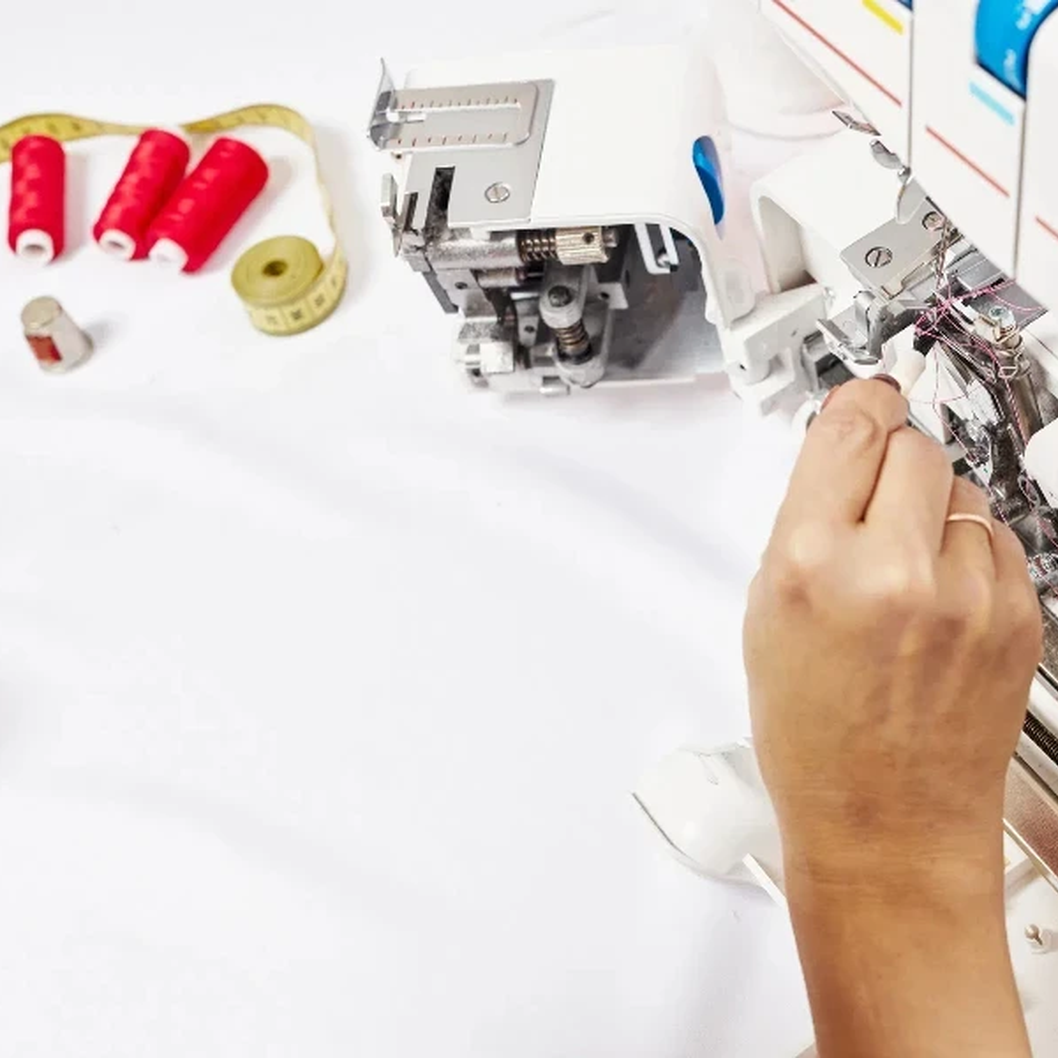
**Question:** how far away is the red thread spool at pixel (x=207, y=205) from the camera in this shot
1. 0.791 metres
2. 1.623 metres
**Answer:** 1.

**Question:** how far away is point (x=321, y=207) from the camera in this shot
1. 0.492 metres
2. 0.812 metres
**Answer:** 2.

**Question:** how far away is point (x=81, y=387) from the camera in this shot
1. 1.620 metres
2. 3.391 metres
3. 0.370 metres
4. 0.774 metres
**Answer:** 4.

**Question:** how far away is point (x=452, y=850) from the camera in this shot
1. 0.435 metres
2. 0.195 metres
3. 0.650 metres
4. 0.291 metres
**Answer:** 3.

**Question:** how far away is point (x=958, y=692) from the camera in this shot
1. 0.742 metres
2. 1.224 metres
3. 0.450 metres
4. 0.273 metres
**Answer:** 3.

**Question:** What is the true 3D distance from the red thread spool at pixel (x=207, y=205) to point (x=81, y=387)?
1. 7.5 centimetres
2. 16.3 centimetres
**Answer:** 1.

